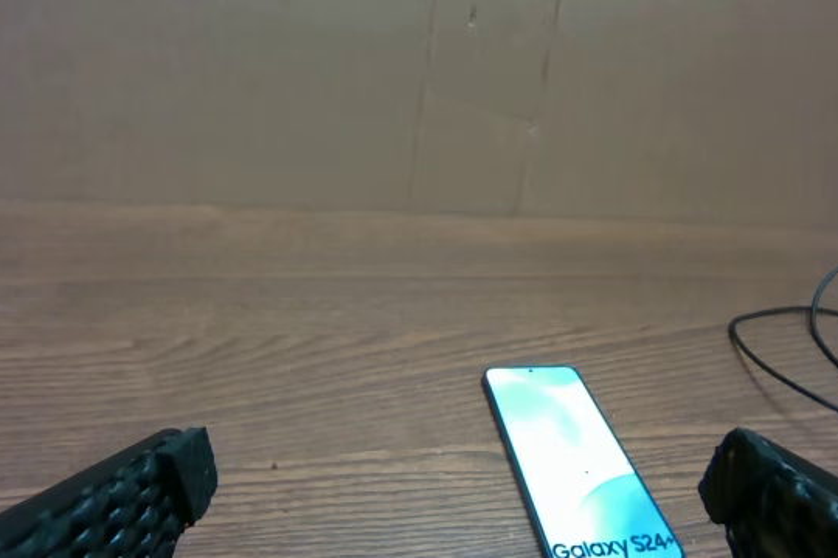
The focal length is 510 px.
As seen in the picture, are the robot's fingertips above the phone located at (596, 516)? Yes.
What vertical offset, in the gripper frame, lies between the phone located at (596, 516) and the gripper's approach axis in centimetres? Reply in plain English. The up/down offset of the phone located at (596, 516) from the tool axis, in the tool frame, is 16.7 centimetres down.
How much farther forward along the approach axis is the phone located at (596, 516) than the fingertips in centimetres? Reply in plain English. To be level with the phone located at (596, 516), the gripper must still advance 12.0 centimetres.
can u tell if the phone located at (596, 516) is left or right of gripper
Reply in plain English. The lateral correction needed for the phone located at (596, 516) is to the right.
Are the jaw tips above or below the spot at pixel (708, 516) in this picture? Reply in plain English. In the picture, the jaw tips are above the spot at pixel (708, 516).
